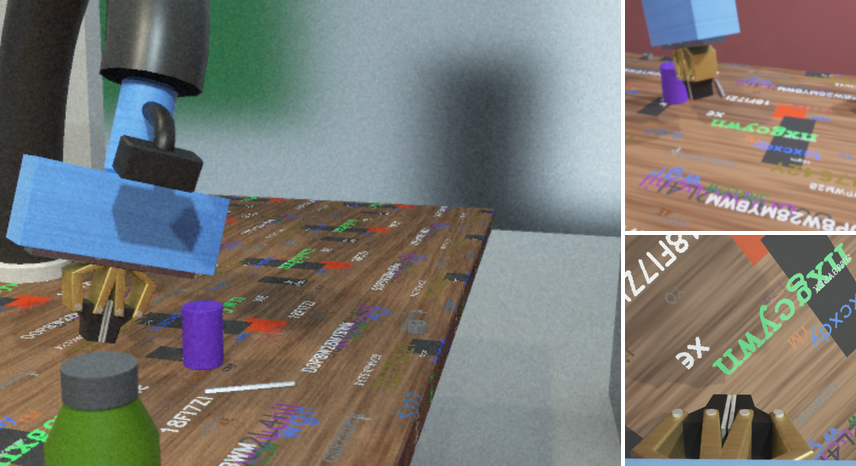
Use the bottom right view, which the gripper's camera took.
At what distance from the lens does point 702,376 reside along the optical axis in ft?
0.527

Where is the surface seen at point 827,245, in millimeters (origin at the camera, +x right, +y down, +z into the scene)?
(59, -71, 159)

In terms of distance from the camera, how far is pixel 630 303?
0.141 meters

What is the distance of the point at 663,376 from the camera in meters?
0.155

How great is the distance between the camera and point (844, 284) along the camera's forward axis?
169 mm

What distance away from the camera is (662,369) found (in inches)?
6.05

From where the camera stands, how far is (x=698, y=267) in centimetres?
14.5

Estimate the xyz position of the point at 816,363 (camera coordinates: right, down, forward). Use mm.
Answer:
(57, 10, 178)

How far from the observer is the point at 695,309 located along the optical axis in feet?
0.491

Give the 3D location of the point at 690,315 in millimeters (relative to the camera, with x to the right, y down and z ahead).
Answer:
(-31, -22, 150)

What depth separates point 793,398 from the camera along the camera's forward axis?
181 mm

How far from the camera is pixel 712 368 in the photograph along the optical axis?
0.161 metres
